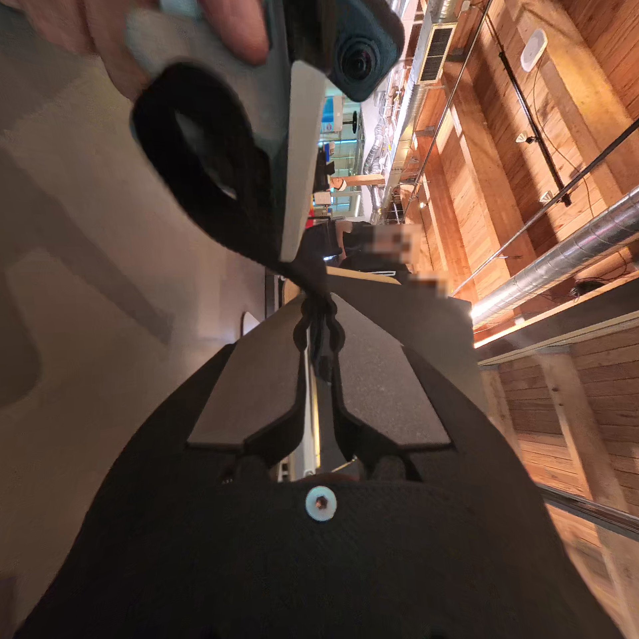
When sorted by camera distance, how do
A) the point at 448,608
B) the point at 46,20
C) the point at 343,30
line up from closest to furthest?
1. the point at 448,608
2. the point at 46,20
3. the point at 343,30

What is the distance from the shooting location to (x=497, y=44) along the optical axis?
11.614 feet

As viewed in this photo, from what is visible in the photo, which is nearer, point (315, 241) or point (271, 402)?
point (271, 402)

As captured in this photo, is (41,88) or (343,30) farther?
(343,30)

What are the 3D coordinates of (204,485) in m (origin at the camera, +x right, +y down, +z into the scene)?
(-0.024, 0.034, 0.056)

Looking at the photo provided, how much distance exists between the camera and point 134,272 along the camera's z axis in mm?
171

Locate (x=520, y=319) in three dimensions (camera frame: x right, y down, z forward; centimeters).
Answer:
(217.9, -0.5, 290.4)

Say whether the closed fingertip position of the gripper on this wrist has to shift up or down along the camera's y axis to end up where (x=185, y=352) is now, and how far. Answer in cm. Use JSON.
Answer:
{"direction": "down", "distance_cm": 4.2}

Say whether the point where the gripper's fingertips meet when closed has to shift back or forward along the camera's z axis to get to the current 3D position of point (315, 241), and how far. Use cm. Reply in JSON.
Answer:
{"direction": "forward", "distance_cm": 179.7}

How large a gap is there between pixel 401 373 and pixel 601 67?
13.220ft

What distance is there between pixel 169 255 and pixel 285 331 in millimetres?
163

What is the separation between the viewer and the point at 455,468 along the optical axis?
60 mm

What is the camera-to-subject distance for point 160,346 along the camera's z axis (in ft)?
0.63

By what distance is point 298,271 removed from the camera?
0.11m

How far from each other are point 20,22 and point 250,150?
0.402 feet

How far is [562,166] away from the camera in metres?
2.75

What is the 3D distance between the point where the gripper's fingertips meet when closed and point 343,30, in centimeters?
15.2

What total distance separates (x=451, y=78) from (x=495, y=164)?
71.07 inches

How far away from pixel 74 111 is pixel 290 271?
0.469 feet

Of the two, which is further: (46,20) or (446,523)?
(46,20)

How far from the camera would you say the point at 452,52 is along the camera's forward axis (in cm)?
429.2

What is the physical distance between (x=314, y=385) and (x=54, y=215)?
0.915 ft

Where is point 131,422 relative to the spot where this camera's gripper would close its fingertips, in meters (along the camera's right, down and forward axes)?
(-0.111, 0.075, 0.007)

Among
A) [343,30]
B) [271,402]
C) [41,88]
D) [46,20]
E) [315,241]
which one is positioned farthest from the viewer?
[315,241]

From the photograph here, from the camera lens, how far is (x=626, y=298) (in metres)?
1.79

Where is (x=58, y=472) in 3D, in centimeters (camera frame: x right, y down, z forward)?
(-11.1, 6.5, 11.4)

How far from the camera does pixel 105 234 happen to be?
0.15 metres
